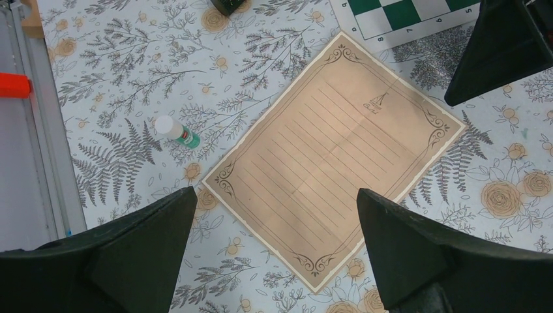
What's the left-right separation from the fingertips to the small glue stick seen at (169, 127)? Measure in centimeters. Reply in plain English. 10.2 centimetres to the left, roughly.
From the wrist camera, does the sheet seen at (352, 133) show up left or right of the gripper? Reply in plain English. Right, as far as I can tell.
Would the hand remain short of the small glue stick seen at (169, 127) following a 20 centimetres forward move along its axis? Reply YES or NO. NO
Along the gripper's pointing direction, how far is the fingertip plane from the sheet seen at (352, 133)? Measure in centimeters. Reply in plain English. Around 15.5 centimetres to go.
